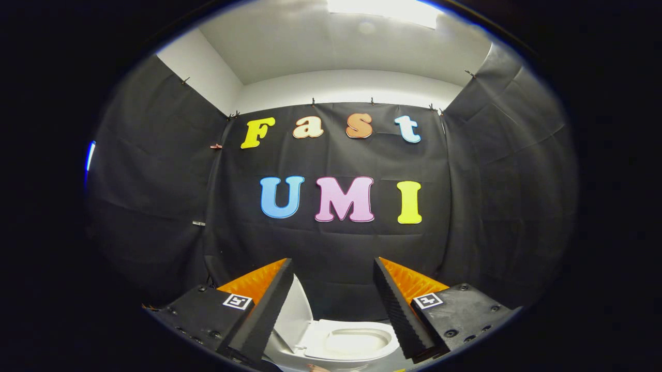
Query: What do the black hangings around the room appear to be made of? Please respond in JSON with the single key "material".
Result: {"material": "fabric"}
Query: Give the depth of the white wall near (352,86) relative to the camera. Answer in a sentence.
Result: That's 1736 mm.
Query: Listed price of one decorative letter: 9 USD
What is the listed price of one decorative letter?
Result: The listed price of one decorative letter is 9 USD.
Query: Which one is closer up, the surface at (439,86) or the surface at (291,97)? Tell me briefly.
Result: The surface at (291,97), by the look of it.
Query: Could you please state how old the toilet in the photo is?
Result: The age of the toilet cannot be determined from the photo.
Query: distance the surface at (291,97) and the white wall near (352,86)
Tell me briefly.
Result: About 784 mm apart.
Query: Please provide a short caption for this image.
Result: Gripper facing a toilet beneath colourful letters
